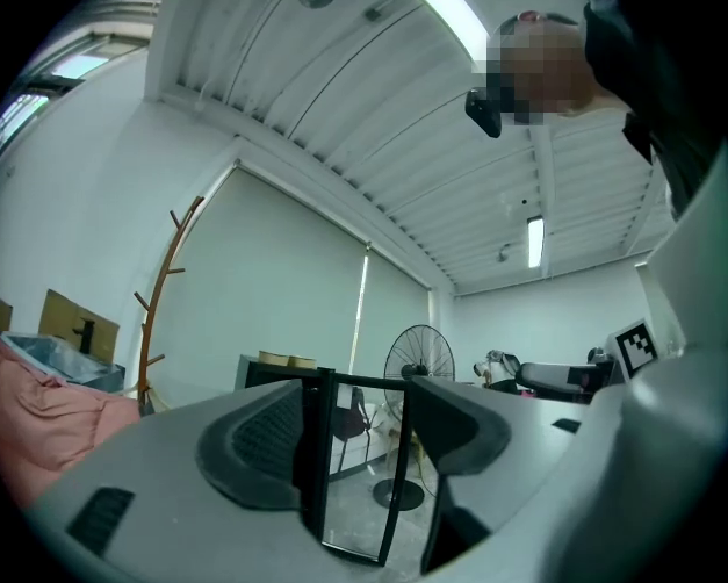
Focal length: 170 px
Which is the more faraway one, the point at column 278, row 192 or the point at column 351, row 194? The point at column 351, row 194.
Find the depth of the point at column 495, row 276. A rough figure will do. 3.2 m.
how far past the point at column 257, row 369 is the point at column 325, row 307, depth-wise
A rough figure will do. 1.1 m.
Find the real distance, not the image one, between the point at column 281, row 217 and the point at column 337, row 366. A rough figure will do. 1.5 m.
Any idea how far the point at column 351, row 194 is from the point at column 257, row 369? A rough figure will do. 1.9 m.
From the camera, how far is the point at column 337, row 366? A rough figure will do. 1.6 m.
